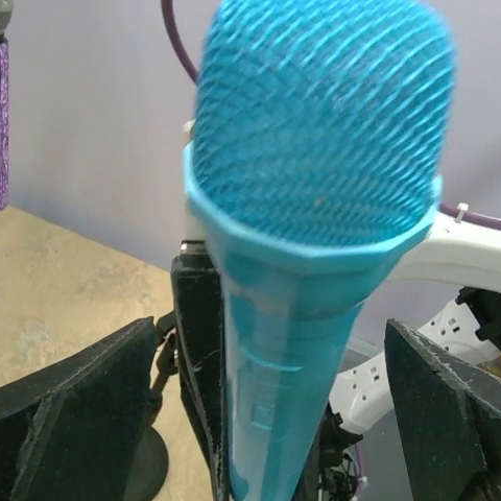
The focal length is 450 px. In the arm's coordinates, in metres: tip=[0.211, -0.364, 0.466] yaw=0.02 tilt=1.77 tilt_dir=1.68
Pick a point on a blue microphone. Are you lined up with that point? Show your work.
Blue microphone: pixel (313, 151)
Spot straight below the gripper: below the picture
Offset right in the picture ~ -0.023 m
Offset up in the picture ~ -0.041 m, after correcting for the viewing angle (in raw pixels, the point is above the landing spot)
Picture right, in the arm's axes = (cos(yaw), sin(yaw)) = (cos(0.02), sin(0.02)) = (1.000, 0.020)
Picture up, in the arm's axes = (-sin(yaw), cos(yaw)) = (-0.020, 1.000)
Move = offset right * picture right + offset up * picture up = -0.023 * (1.000, 0.020) + (-0.041) * (-0.020, 1.000) = (-0.022, -0.041) m
Goal = tip + move = (0.211, -0.364) + (-0.022, -0.041) = (0.189, -0.405) m
Distance to move = sqrt((-0.022)**2 + (-0.041)**2) = 0.047 m
Lined up (within 0.02 m)? 0.047 >= 0.02, so no
